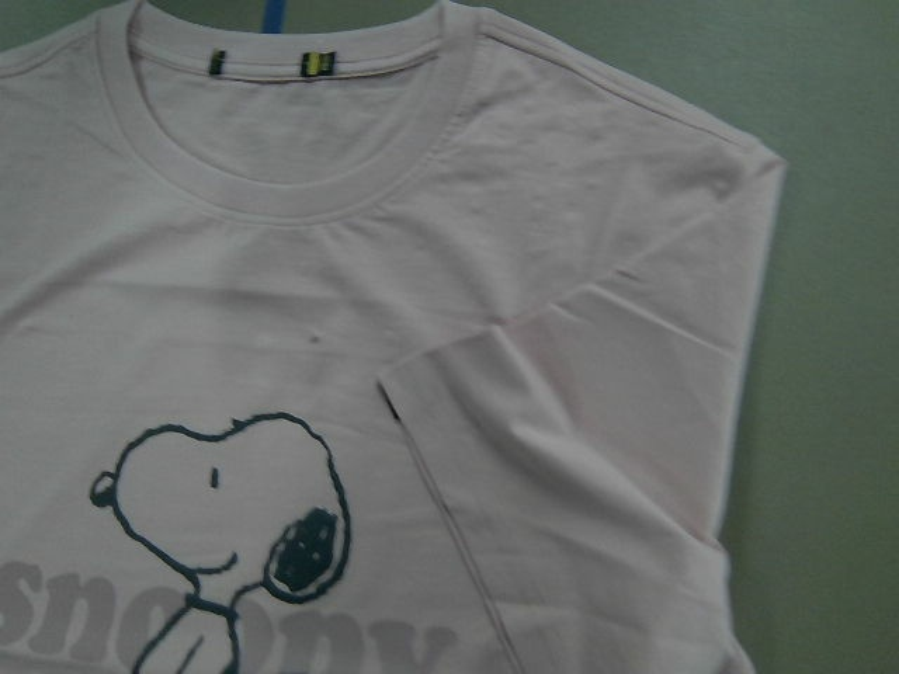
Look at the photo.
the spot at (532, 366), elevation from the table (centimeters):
0
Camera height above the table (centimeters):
27
